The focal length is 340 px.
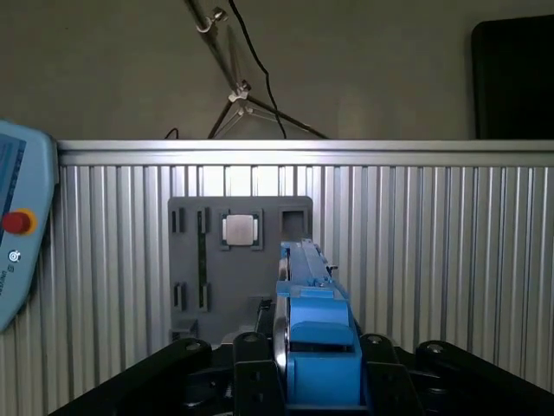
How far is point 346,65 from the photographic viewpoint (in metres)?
1.296

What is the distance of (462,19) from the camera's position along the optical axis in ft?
4.244

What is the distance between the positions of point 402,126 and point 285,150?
95.4 cm

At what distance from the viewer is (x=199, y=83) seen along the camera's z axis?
1.314 m

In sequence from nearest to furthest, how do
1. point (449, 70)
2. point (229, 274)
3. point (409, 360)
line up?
1. point (409, 360)
2. point (229, 274)
3. point (449, 70)

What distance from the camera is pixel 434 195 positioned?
49.4 centimetres

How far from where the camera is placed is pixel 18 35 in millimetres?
1326

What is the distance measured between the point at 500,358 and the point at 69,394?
64.1 cm

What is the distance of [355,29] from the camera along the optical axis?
1.294 meters

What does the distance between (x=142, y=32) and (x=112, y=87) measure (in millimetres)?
244

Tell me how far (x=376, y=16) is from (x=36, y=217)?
1.327m

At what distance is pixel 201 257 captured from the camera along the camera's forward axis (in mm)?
485

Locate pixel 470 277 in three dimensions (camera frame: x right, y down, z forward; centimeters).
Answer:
(28.3, 9.4, 49.6)

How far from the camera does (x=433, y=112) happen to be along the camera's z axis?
1.288 meters

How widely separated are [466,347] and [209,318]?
0.376 metres

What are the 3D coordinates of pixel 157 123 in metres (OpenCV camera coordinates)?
(-0.457, -0.345, 1.319)

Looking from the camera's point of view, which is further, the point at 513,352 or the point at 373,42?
the point at 373,42

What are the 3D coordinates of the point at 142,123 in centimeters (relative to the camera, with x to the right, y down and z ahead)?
(-51.8, -34.6, 132.0)

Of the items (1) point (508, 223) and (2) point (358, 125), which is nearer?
(1) point (508, 223)

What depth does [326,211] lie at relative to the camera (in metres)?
0.494

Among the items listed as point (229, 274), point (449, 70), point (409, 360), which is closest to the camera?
point (409, 360)

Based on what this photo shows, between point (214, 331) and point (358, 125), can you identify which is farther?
point (358, 125)

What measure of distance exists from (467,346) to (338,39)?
1170 millimetres
